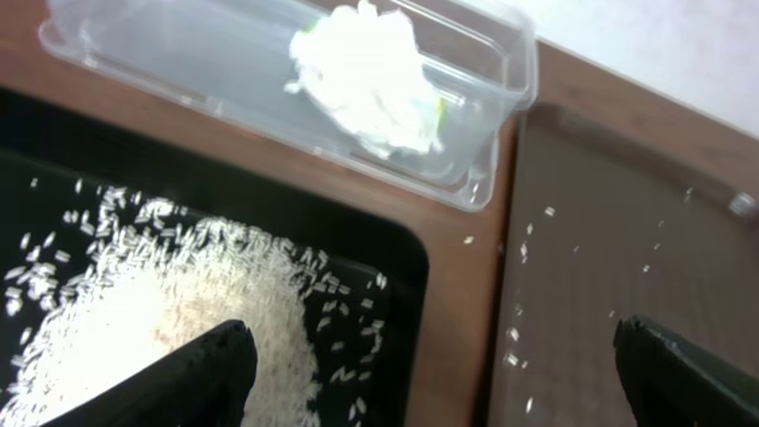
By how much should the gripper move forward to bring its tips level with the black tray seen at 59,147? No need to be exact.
15 cm more.
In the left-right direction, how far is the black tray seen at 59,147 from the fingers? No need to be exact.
Close to 20 cm to the left.
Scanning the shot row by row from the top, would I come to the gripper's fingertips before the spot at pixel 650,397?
Yes.
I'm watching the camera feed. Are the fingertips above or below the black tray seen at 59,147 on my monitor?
In the picture, the fingertips are below the black tray seen at 59,147.
